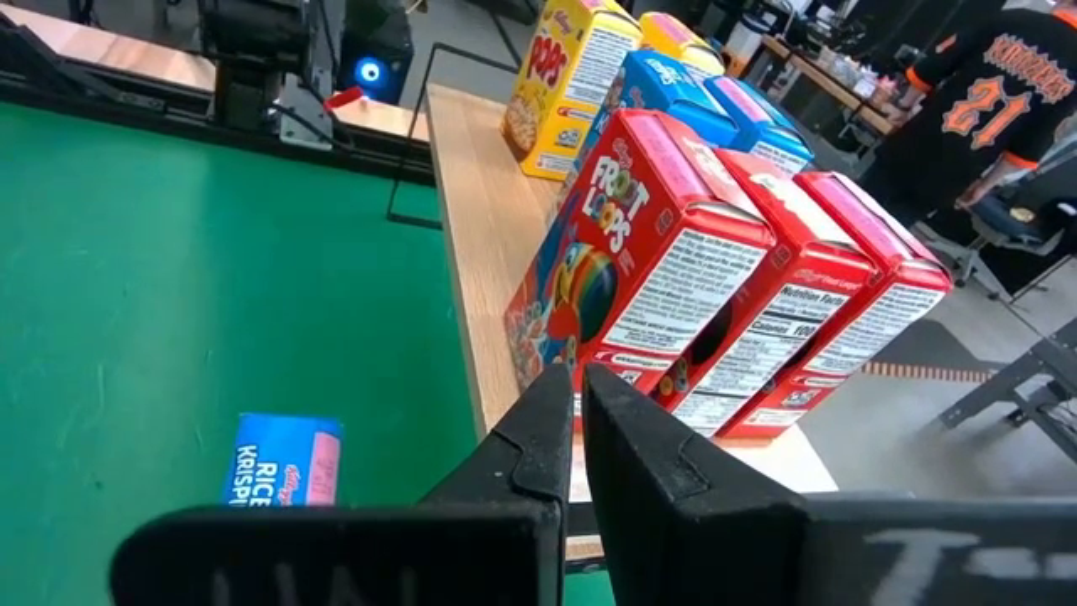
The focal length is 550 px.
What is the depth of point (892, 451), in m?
2.012
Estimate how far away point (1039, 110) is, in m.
2.154
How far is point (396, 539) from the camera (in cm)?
3.5
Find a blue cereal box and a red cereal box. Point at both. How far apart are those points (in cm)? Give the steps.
Blue cereal box: pixel (286, 462), depth ≈ 21.0 cm
Red cereal box: pixel (660, 238), depth ≈ 17.6 cm
Difference in the image plane ≈ 15.8 cm
Depth difference = 21.0 − 17.6 = 3.4 cm
Straight-line distance = √(difference in the image plane² + depth difference²) = √(15.8² + 3.4²) = 16.2 cm
